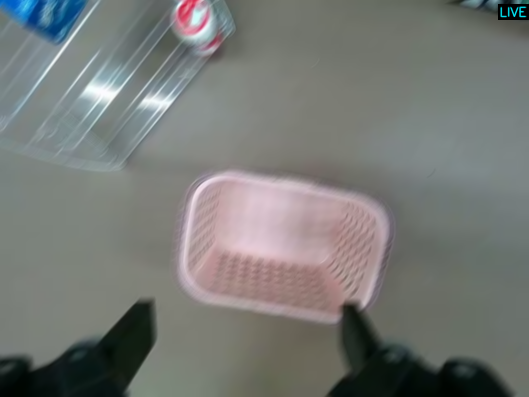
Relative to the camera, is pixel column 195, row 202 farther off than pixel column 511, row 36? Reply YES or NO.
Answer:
NO
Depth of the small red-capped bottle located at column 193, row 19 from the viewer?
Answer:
44.6 cm from the camera.
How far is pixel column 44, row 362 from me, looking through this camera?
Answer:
The depth is 66.9 cm.
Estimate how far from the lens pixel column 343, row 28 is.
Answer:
Somewhere near 56.3 cm.
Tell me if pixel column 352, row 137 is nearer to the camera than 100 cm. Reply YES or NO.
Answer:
YES
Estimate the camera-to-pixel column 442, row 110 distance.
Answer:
About 59.4 cm.
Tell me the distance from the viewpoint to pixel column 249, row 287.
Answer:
Roughly 51.9 cm.
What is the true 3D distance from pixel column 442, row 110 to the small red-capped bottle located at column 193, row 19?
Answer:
About 46.3 cm, straight-line.
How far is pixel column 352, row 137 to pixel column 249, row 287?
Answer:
It's about 33.0 cm.
